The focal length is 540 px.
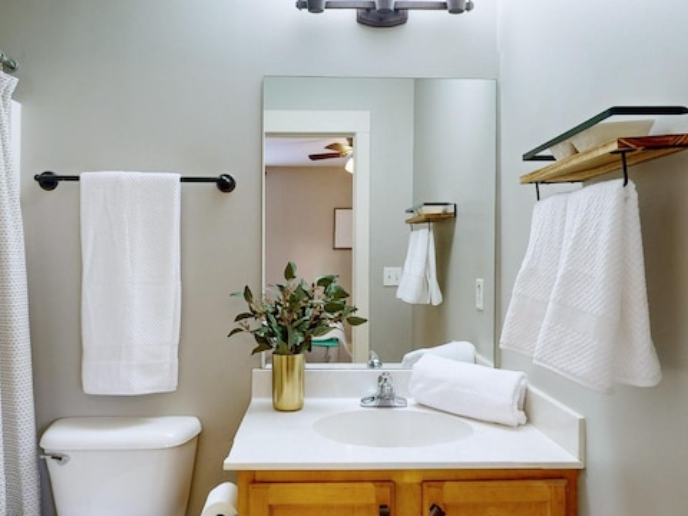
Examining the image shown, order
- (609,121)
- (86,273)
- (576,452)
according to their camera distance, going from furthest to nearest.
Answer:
(86,273)
(576,452)
(609,121)

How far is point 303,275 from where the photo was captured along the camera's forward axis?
70.7 inches

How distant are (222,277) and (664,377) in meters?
1.24

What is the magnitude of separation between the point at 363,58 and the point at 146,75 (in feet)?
2.36

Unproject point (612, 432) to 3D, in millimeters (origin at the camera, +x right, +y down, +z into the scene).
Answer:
(568, 370, 1187)

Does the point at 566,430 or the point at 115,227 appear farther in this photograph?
the point at 115,227

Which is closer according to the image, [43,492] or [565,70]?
[565,70]

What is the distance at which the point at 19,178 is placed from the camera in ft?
5.54

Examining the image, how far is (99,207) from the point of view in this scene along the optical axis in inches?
64.7

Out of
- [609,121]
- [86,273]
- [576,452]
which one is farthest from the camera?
[86,273]

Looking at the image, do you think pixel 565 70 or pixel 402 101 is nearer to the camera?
pixel 565 70

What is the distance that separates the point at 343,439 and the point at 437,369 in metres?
0.36

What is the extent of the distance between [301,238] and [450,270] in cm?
51

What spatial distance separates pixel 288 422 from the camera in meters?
1.55

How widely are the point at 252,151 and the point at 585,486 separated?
1.33 m

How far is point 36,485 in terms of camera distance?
1583mm

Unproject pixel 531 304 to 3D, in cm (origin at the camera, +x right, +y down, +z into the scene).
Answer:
(42, 10, 124)

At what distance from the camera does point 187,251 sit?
175cm

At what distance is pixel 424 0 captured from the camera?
5.99 feet

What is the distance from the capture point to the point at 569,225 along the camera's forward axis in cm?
111

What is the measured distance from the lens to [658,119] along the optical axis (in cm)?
103

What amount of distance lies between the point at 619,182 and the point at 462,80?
0.99 m

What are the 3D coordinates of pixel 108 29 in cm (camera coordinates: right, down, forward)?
(-78, -75, 173)
